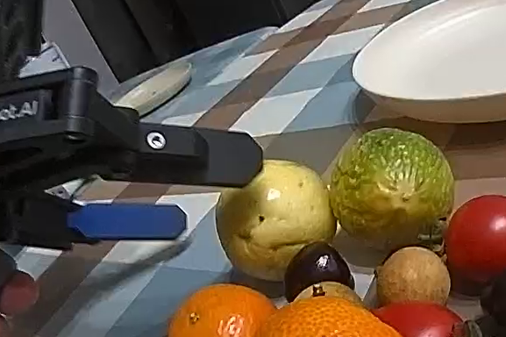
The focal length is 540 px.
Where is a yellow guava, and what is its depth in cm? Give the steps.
Position in the image: (271, 218)
Endpoints: (227, 256), (323, 181)
Size in pixels = sqrt((323 - 227)**2 + (256 - 181)**2) = 122 px
True size ~ 4.6 cm
Distance = focal length * true size / size in pixels = 540 * 4.6 / 122 = 20.4 cm
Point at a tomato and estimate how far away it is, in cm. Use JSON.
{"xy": [494, 235], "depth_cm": 16.2}
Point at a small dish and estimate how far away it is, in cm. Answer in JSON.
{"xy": [153, 85], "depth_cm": 102.5}
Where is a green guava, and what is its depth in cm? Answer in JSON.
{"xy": [389, 186], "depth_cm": 18.0}
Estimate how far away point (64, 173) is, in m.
0.145
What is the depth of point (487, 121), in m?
0.244
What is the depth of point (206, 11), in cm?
223.9
